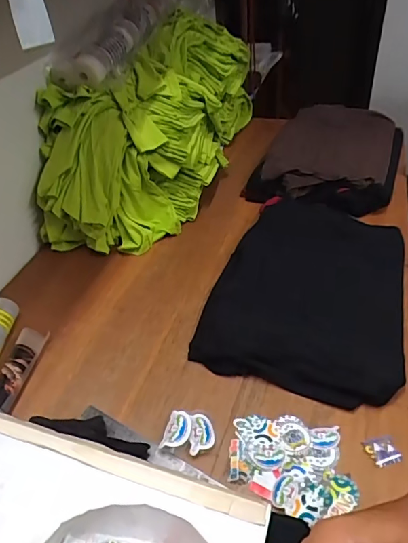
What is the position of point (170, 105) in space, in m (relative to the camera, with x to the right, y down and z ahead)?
(-0.079, -0.396, 1.070)

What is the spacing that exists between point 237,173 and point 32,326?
2.477ft

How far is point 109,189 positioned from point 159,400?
50.7 cm

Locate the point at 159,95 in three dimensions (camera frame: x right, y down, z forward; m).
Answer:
(-0.106, -0.424, 1.080)

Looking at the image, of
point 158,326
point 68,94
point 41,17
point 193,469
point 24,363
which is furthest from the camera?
point 68,94

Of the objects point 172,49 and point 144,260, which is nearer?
point 144,260

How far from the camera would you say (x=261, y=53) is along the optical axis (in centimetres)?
194.5

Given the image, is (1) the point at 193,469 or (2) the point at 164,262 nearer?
(1) the point at 193,469

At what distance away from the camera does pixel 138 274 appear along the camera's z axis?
1.045m

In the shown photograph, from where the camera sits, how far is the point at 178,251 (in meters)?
1.125

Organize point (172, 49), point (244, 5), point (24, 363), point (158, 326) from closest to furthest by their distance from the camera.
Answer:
point (24, 363) → point (158, 326) → point (172, 49) → point (244, 5)

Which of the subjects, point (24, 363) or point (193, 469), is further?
point (24, 363)

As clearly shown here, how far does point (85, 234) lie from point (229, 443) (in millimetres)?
593

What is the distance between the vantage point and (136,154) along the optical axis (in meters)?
1.043

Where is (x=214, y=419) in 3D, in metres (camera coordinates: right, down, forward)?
(0.017, 0.253, 0.777)

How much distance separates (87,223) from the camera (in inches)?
41.25

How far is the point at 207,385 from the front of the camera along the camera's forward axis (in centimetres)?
82.8

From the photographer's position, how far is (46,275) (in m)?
1.053

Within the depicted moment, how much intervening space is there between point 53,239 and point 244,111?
0.858m

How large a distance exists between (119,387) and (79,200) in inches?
17.65

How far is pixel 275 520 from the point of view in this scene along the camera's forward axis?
57.2 cm

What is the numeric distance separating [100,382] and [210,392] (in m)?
0.203

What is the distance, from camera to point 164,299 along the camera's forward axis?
985 millimetres
